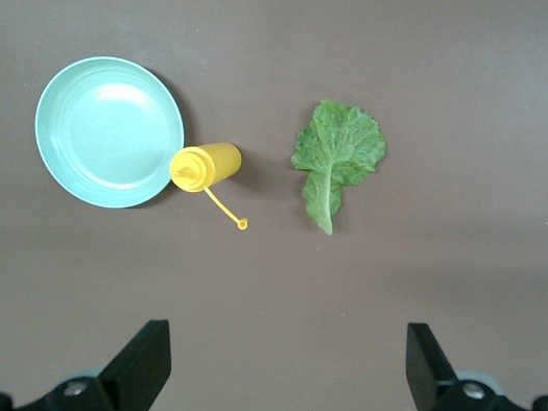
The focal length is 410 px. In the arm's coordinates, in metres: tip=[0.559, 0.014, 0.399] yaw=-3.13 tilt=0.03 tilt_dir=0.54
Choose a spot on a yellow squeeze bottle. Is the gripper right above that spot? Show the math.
Yellow squeeze bottle: pixel (198, 167)
Going straight down, the gripper lands at: (315, 193)
Offset right in the image ≈ -0.113 m
Offset up in the image ≈ 0.046 m
Image right, in the arm's axes = (cos(yaw), sin(yaw)) = (cos(-3.13), sin(-3.13)) = (-1.000, -0.012)
Image up, in the arm's axes = (-sin(yaw), cos(yaw)) = (0.012, -1.000)
Move = offset right × image right + offset up × image up = -0.113 × (-1.000, -0.012) + 0.046 × (0.012, -1.000) = (0.114, -0.045) m
Target = tip + move = (0.559, 0.014) + (0.114, -0.045) = (0.673, -0.031) m
Length of the move = √(0.114² + (-0.045)²) = 0.123 m
Lined up (within 0.02 m)? 0.123 ≥ 0.02, so no
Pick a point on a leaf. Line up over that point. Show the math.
Leaf: pixel (340, 147)
Going straight down, the gripper lands at: (315, 193)
Offset right in the image ≈ 0.033 m
Offset up in the image ≈ 0.059 m
Image right, in the arm's axes = (cos(yaw), sin(yaw)) = (cos(-3.13), sin(-3.13)) = (-1.000, -0.012)
Image up, in the arm's axes = (-sin(yaw), cos(yaw)) = (0.012, -1.000)
Move = offset right × image right + offset up × image up = 0.033 × (-1.000, -0.012) + 0.059 × (0.012, -1.000) = (-0.032, -0.059) m
Target = tip + move = (0.559, 0.014) + (-0.032, -0.059) = (0.527, -0.045) m
Length of the move = √((-0.032)² + (-0.059)²) = 0.067 m
Lined up already (within 0.02 m)? 0.067 ≥ 0.02, so no
